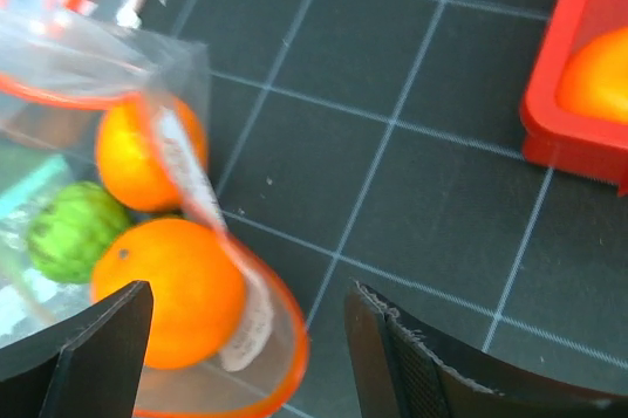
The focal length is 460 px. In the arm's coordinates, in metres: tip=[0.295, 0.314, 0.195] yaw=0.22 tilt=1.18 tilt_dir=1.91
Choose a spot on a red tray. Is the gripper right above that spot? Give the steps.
Red tray: pixel (570, 142)
Where the gripper would land: (321, 339)
Gap right in the image ≈ 0.141 m
Gap up in the image ≈ 0.091 m
Image right, in the arm's axes = (cos(yaw), sin(yaw)) = (cos(0.22), sin(0.22)) = (0.976, 0.218)
Image up, in the arm's axes = (-sin(yaw), cos(yaw)) = (-0.218, 0.976)
Move = gap right × image right + gap up × image up = 0.141 × (0.976, 0.218) + 0.091 × (-0.218, 0.976) = (0.118, 0.120) m
Target = tip + move = (0.295, 0.314) + (0.118, 0.120) = (0.413, 0.434) m
Length of the move = √(0.118² + 0.120²) = 0.168 m
Lined up (within 0.02 m)? 0.168 ≥ 0.02, so no
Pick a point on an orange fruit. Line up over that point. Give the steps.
Orange fruit: pixel (173, 253)
Where the gripper would land: (321, 339)
Gap right in the image ≈ -0.055 m
Gap up in the image ≈ 0.034 m
Image right, in the arm's axes = (cos(yaw), sin(yaw)) = (cos(0.22), sin(0.22)) = (0.976, 0.218)
Image up, in the arm's axes = (-sin(yaw), cos(yaw)) = (-0.218, 0.976)
Move = gap right × image right + gap up × image up = -0.055 × (0.976, 0.218) + 0.034 × (-0.218, 0.976) = (-0.061, 0.021) m
Target = tip + move = (0.295, 0.314) + (-0.061, 0.021) = (0.234, 0.335) m
Length of the move = √((-0.061)² + 0.021²) = 0.065 m
Already lined up (within 0.02 m)? 0.065 ≥ 0.02, so no
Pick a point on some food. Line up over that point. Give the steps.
Food: pixel (77, 226)
Where the gripper would land: (321, 339)
Gap right in the image ≈ -0.145 m
Gap up in the image ≈ 0.068 m
Image right, in the arm's axes = (cos(yaw), sin(yaw)) = (cos(0.22), sin(0.22)) = (0.976, 0.218)
Image up, in the arm's axes = (-sin(yaw), cos(yaw)) = (-0.218, 0.976)
Move = gap right × image right + gap up × image up = -0.145 × (0.976, 0.218) + 0.068 × (-0.218, 0.976) = (-0.156, 0.035) m
Target = tip + move = (0.295, 0.314) + (-0.156, 0.035) = (0.139, 0.349) m
Length of the move = √((-0.156)² + 0.035²) = 0.160 m
Already lined up (within 0.02 m)? 0.160 ≥ 0.02, so no
